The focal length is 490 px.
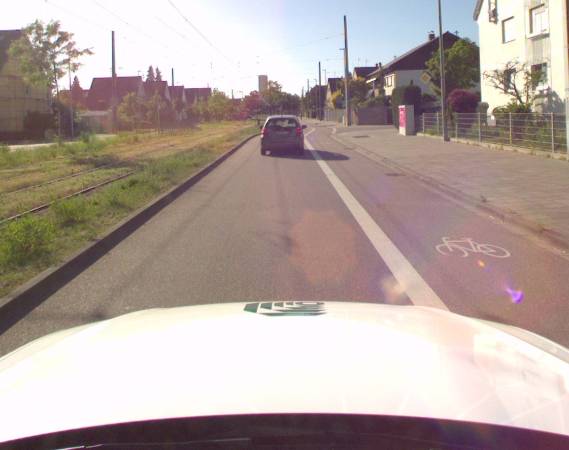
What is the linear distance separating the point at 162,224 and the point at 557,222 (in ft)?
17.8

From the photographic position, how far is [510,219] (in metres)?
7.09

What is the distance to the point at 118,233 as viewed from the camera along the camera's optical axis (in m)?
6.47

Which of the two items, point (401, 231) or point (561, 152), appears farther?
point (561, 152)

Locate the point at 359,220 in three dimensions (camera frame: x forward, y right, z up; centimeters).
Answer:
(751, 110, 10)

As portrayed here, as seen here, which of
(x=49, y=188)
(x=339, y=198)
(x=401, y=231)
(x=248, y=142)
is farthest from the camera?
(x=248, y=142)

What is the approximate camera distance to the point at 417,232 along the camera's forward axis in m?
6.73

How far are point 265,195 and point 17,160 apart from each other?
12.9m

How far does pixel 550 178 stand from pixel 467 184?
5.46 feet

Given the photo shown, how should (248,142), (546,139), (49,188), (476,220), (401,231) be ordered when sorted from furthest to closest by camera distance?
(248,142) → (546,139) → (49,188) → (476,220) → (401,231)

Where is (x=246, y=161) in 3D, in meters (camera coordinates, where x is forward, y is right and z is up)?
(16.70, -1.31, 2.15)

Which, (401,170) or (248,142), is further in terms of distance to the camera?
(248,142)

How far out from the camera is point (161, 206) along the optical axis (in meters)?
8.63

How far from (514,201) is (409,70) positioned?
159ft

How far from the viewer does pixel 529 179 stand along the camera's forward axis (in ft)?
32.8

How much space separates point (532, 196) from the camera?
27.3 ft

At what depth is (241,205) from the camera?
345 inches

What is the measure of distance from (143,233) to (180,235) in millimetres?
625

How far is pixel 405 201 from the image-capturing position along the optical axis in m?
8.92

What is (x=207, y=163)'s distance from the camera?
48.8ft

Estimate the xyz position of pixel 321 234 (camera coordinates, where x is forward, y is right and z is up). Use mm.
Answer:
(6675, 473, -95)

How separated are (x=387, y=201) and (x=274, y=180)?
12.2ft

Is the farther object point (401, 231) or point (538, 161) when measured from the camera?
point (538, 161)
